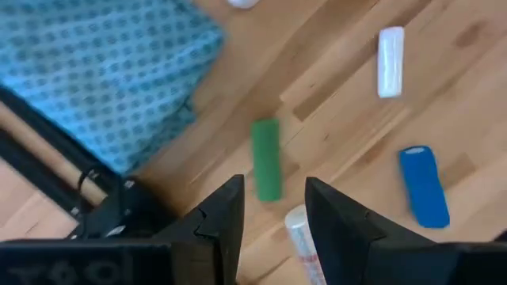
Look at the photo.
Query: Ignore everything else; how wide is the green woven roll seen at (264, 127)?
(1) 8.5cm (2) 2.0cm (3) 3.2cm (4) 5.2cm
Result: 3
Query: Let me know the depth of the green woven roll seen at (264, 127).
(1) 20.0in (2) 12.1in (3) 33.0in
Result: 2
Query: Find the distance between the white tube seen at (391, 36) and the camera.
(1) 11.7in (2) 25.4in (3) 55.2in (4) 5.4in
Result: 1
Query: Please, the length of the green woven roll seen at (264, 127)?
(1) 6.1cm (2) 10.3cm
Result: 2
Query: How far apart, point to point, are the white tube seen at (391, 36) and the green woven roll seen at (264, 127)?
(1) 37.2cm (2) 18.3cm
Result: 2
